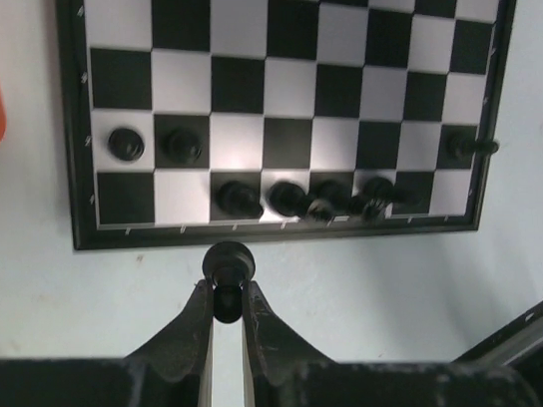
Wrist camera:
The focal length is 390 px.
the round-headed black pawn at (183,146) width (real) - 0.9 inches
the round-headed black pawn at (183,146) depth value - 9.5 inches
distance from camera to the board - 10.1 inches
